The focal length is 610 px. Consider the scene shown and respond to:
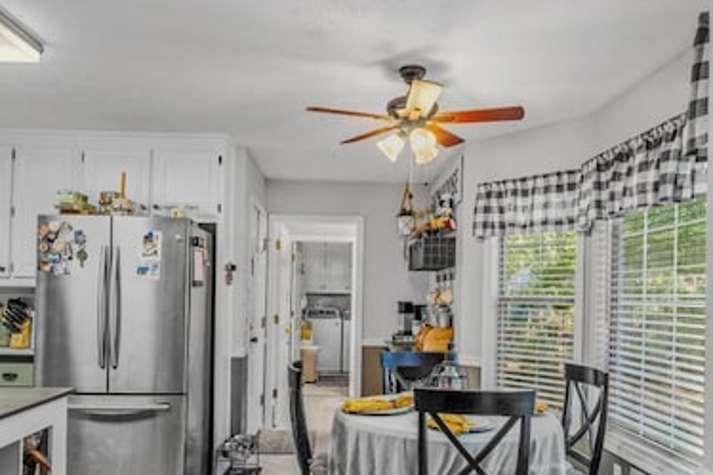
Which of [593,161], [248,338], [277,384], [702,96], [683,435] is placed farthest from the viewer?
[277,384]

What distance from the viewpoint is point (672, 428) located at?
9.17ft

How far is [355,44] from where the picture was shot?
2.84 meters

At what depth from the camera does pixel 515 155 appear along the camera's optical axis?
13.9ft

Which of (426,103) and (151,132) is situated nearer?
(426,103)

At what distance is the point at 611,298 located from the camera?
3.49 m

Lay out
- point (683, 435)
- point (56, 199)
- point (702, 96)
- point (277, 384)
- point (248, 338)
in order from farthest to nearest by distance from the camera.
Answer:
point (277, 384), point (248, 338), point (56, 199), point (683, 435), point (702, 96)

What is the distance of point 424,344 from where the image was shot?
4.43 meters

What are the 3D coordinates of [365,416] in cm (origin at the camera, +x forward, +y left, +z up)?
(266, -4, -81)

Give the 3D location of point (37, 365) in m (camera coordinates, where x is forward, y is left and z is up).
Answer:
(3.67, 1.95, -0.79)

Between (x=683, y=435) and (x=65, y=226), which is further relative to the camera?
(x=65, y=226)

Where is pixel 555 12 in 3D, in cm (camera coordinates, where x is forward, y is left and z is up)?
(249, -79, 88)

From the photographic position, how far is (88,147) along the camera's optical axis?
14.3 feet

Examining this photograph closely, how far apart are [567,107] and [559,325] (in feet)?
4.41

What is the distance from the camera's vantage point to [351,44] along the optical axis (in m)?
2.84

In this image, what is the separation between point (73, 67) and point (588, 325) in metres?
3.20

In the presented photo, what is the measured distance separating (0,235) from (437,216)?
3.13m

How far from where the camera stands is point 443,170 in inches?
215

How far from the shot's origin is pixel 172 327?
3.73 metres

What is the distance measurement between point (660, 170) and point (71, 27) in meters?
2.73

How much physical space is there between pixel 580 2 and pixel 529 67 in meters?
0.68

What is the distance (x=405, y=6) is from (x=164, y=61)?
1.29m
